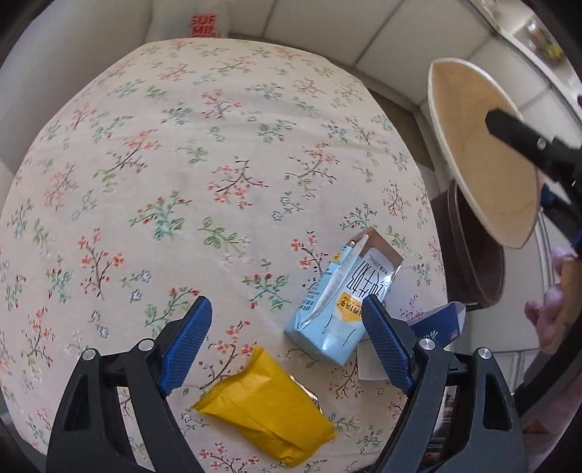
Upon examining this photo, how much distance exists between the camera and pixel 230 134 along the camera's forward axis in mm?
218

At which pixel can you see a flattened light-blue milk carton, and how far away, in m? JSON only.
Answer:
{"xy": [342, 298], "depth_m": 0.171}

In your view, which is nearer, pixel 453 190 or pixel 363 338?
pixel 363 338

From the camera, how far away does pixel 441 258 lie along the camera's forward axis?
278mm

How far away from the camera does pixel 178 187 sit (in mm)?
183

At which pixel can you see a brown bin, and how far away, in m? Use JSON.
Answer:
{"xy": [477, 255], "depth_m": 0.397}

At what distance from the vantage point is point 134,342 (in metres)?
0.134

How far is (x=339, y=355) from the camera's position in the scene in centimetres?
15.2

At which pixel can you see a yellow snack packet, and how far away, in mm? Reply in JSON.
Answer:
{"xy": [266, 408], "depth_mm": 137}

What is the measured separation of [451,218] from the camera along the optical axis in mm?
280

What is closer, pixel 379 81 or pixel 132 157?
pixel 132 157

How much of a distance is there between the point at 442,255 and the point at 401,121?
863 millimetres

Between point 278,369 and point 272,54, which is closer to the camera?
point 278,369

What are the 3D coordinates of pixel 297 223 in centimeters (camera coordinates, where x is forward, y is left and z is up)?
(21.2, -1.0, 1.7)

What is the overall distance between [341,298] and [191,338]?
0.120 m

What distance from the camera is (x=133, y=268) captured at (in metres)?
0.151

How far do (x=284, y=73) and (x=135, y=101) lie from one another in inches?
9.01

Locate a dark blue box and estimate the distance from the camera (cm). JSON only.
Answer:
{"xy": [437, 324], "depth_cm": 16.8}

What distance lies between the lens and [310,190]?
22.8cm

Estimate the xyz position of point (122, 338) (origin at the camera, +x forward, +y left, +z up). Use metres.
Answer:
(0.131, 0.132, -0.078)

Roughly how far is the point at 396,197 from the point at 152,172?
294mm

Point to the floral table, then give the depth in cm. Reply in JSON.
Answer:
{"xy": [182, 164], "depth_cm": 19.0}
